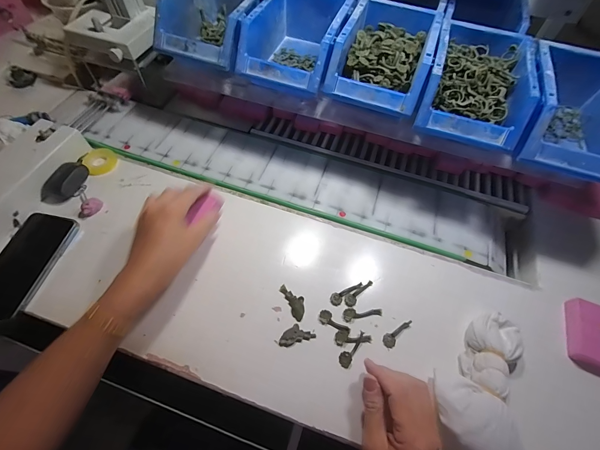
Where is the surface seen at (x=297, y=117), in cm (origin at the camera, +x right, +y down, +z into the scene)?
(-0.4, -20.0, 54.1)

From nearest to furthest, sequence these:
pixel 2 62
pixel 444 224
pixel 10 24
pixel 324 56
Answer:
pixel 324 56, pixel 444 224, pixel 2 62, pixel 10 24

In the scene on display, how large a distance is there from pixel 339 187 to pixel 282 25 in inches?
11.32

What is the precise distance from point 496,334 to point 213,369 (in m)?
0.341

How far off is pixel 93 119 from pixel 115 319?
1.339 ft

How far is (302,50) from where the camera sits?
0.513m

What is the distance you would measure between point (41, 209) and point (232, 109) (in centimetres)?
34.5

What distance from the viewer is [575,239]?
479 mm

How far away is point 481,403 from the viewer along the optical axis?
0.968 feet

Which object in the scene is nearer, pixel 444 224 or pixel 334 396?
pixel 334 396

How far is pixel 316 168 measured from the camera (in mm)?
493

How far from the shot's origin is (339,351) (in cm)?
35.5

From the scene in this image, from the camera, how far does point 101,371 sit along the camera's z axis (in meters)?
0.299

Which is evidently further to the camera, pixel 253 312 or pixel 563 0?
pixel 563 0

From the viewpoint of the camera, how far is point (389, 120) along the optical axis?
1.376ft

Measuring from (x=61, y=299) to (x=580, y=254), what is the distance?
78.1 cm

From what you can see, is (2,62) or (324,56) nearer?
(324,56)

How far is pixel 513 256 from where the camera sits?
0.451 meters

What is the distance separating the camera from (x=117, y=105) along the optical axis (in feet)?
1.741

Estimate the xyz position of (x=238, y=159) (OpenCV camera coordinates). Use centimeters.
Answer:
(-10.4, -11.2, 49.6)

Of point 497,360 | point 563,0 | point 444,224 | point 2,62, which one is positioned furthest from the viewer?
point 2,62

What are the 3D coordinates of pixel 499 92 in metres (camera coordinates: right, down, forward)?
(0.258, -0.172, 0.374)

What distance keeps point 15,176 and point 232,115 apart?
0.337 metres
